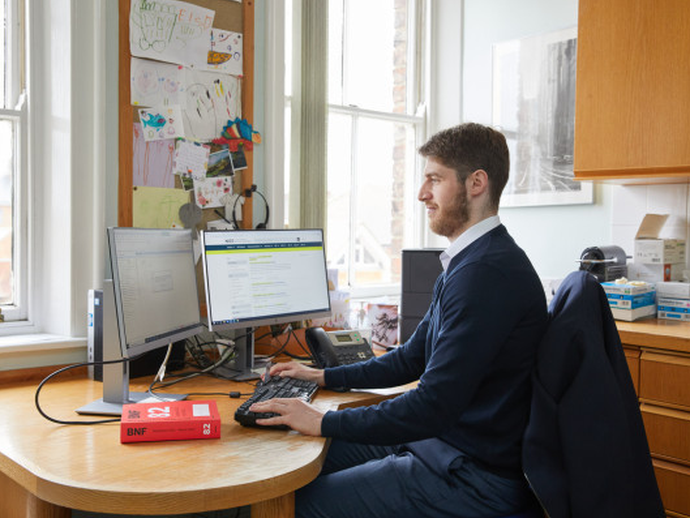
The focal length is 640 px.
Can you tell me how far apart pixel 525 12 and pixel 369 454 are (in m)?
2.73

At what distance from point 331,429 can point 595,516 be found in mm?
580

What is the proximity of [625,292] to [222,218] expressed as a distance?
66.4 inches

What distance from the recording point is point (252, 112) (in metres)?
2.69

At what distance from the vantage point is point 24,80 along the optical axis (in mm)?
2327

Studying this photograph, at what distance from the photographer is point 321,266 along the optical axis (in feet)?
7.77

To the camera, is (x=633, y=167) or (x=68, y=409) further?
(x=633, y=167)

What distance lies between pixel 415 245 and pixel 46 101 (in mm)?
2326

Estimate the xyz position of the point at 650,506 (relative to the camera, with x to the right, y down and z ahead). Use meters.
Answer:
(0.65, 0.53, 1.36)

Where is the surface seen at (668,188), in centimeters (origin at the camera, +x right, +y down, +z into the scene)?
(152, -33, 299)

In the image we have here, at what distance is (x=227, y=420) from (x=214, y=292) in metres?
0.51

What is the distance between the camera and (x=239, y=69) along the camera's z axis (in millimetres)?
2640

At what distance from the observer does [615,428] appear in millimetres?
1321

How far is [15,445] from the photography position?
1.43 m

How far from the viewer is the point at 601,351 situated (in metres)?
1.36

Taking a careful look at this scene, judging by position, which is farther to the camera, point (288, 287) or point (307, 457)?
point (288, 287)

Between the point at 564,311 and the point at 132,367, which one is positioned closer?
the point at 564,311

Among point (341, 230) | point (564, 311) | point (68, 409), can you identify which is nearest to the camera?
point (564, 311)

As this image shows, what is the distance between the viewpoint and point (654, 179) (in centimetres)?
288

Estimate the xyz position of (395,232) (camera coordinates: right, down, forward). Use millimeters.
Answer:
(316, -162, 3984)

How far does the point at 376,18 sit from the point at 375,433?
2.99 metres

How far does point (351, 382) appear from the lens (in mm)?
1872

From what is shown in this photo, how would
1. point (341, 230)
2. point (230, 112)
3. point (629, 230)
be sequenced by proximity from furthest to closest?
point (341, 230) > point (629, 230) > point (230, 112)
